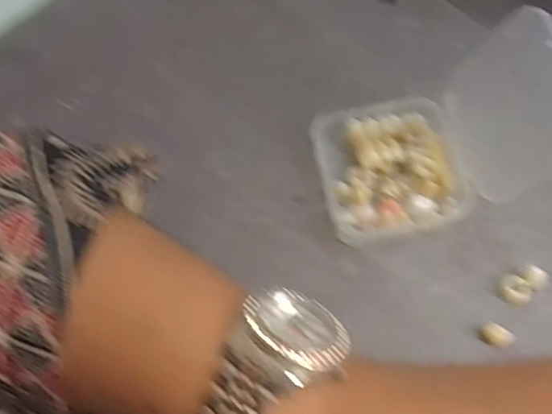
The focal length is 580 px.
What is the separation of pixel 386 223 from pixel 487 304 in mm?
50

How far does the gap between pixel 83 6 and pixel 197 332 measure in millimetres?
198

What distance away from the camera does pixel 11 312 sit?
0.165 meters

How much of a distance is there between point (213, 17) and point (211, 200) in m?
0.099

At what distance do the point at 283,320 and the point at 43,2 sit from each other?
217mm

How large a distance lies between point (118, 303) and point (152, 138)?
4.48 inches

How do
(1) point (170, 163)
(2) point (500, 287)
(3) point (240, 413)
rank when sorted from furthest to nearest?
(1) point (170, 163) → (2) point (500, 287) → (3) point (240, 413)

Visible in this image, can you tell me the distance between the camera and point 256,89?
10.79 inches

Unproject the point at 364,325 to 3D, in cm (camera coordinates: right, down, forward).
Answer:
(3.5, 4.7, 22.8)

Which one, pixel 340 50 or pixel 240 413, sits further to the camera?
pixel 340 50

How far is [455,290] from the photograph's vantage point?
9.04 inches

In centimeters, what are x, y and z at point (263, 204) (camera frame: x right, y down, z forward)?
(-0.5, -0.1, 24.8)

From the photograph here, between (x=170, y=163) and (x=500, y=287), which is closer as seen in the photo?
(x=500, y=287)

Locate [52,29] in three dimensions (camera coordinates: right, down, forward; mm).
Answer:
(-110, -87, 285)

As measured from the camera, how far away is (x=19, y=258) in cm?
16.6

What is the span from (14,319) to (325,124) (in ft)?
0.462

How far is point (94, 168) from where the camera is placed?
0.636 feet

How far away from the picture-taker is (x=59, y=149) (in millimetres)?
198

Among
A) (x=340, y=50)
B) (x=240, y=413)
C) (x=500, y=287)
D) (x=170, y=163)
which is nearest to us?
(x=240, y=413)

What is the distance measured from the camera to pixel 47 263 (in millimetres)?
166

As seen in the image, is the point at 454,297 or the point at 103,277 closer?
the point at 103,277

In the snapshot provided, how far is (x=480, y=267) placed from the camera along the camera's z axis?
0.232 meters

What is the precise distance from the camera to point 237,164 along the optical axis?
0.256m
